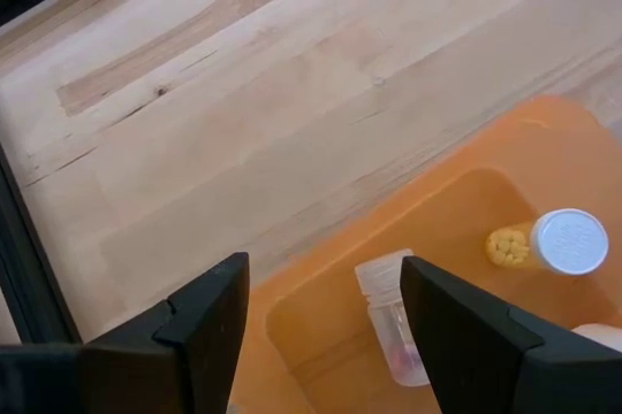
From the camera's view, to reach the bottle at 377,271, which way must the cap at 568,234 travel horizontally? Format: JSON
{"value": "left"}
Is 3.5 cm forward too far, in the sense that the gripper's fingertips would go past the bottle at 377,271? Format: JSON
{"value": false}
